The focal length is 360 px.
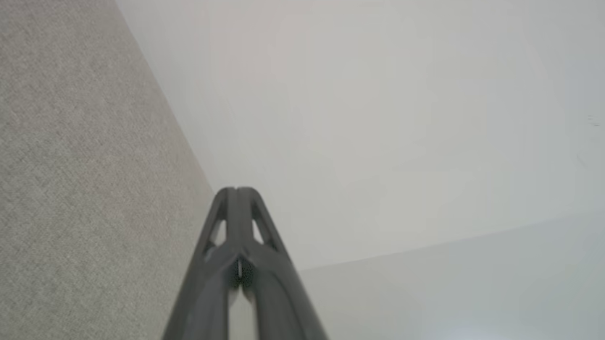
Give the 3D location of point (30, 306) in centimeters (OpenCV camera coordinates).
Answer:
(-13.3, 6.9, 15.9)

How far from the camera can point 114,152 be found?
0.252 meters

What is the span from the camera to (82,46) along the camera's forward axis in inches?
9.71

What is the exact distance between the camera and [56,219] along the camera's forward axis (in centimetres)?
18.4

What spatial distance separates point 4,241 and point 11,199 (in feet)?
0.072

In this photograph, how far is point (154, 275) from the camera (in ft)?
0.873

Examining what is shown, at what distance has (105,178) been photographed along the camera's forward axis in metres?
0.233

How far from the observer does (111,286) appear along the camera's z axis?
217mm

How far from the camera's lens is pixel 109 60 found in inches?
11.14

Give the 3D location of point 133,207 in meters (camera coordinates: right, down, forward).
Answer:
(-0.130, 0.030, 0.260)

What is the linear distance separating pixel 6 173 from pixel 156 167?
15.9 cm

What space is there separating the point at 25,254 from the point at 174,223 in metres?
0.159

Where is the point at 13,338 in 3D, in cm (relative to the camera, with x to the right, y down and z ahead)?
(-13.3, 8.0, 14.8)

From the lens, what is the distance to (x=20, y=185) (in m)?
0.165

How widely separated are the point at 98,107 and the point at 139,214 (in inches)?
3.50

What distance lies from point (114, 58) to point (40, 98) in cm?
11.8

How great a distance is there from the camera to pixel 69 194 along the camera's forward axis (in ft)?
0.647
